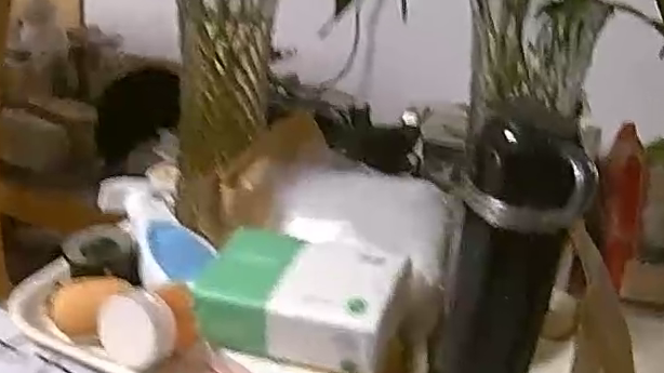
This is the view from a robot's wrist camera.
> From the image, estimate how long the box at column 282, row 298 really is. Use mm. Roughly is fine. Answer in a sentence.
I'd say 141 millimeters.
> How wide should I open the fingers to get around the box at column 282, row 298? Use mm. Roughly is fine. Answer in a sentence.
That'd be about 87 millimeters.
> the depth at the box at column 282, row 298? Use mm. Roughly is fine. Tell me briefly.
532 millimeters from the camera.
> How far does the camera sit from the black flask at column 528, row 186? Use mm. Roughly is fine. Tell me briefly.
Somewhere near 401 millimeters.
